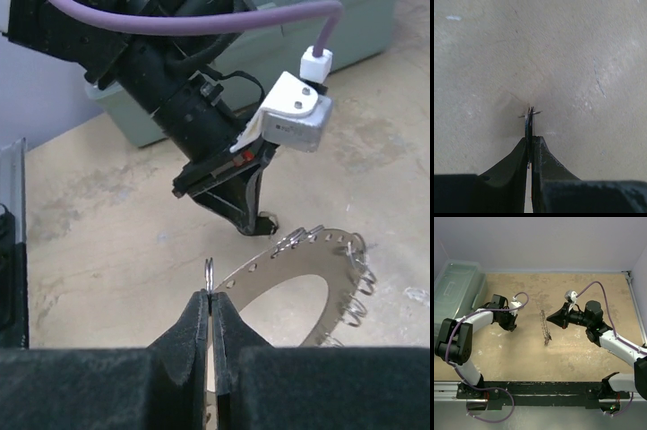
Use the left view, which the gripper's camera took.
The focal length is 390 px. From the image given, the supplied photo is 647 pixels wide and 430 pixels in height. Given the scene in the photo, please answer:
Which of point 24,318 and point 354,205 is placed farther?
point 24,318

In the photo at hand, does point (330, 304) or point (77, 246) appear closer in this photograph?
point (330, 304)

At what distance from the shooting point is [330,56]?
27.3 centimetres

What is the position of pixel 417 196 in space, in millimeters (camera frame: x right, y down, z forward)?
(206, -19, 392)

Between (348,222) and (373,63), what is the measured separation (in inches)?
11.00

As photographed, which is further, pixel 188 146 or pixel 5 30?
pixel 188 146

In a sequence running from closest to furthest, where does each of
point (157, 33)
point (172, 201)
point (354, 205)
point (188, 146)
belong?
point (157, 33) < point (188, 146) < point (354, 205) < point (172, 201)

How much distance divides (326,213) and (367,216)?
41 millimetres

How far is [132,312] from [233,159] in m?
0.206

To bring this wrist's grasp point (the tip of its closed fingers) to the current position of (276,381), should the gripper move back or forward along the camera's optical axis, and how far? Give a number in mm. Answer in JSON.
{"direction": "back", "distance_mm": 115}

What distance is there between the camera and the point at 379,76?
52.5 centimetres

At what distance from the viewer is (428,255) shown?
13.79 inches

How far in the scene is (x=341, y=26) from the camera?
497mm

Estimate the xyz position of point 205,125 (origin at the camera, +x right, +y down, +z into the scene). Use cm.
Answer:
(-0.8, -7.3, 31.8)

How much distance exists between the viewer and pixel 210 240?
0.438 meters

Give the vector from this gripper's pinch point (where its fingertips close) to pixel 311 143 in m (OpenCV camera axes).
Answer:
(0.070, -0.079, 0.130)

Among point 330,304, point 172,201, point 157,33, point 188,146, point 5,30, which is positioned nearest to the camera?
point 157,33

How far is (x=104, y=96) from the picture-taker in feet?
1.628

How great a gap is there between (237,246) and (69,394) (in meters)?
0.392

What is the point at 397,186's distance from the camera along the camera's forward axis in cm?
40.7

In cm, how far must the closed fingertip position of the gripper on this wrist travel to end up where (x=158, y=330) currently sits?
26.2

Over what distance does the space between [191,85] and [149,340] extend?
0.799 ft

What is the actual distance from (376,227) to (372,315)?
0.308ft

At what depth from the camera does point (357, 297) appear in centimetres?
35.0

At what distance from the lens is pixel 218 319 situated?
0.109 meters

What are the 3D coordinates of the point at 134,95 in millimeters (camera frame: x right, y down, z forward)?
(-66, -97, 317)

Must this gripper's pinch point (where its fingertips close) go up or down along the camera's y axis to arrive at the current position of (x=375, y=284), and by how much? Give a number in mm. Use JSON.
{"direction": "down", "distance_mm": 35}
